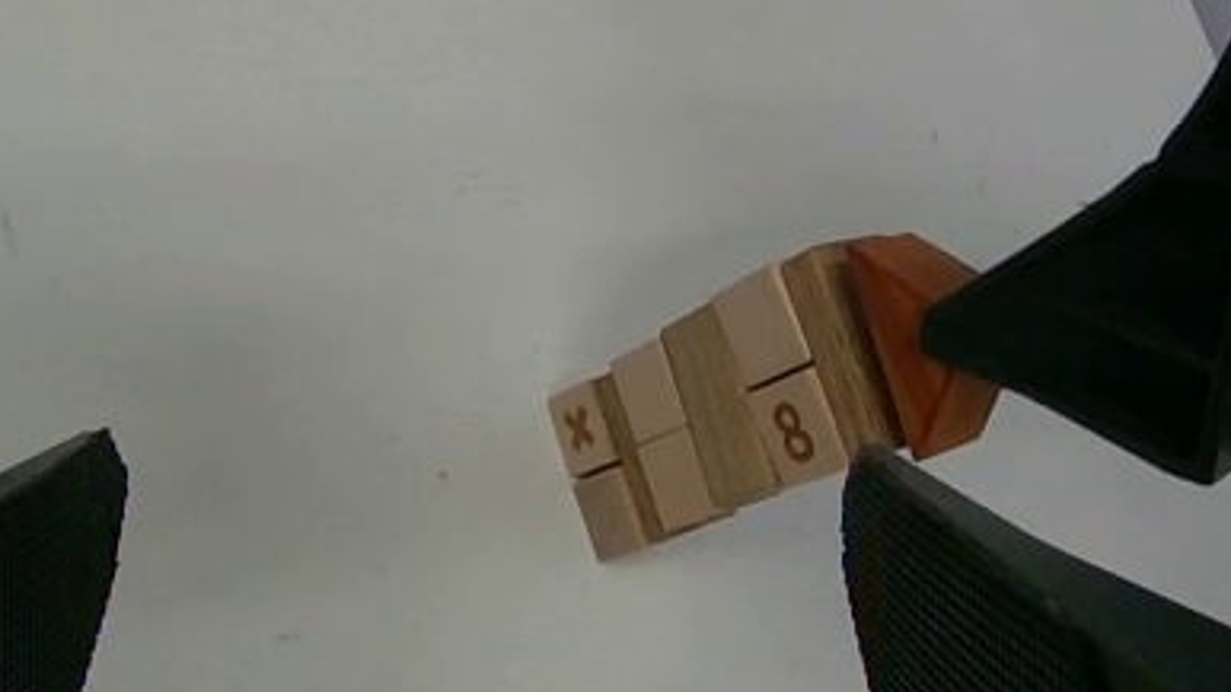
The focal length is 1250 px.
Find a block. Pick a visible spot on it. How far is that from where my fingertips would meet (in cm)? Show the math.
Where the fingertips would meet: at (475, 459), depth ~ 14.9 cm
Block: at (696, 342), depth ~ 38.6 cm
Forward = object depth - fingertip depth = 38.6 - 14.9 = 23.7 cm
Right of the fingertips ~ 5.9 cm
Down from the fingertips ~ -0.8 cm
Distance = sqrt(forward**2 + right**2 + down**2) = sqrt(23.7**2 + 5.9**2 + (-0.8)**2) = 24.4 cm
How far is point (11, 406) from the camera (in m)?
0.372
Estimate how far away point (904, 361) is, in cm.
32.7
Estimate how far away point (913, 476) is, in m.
0.129
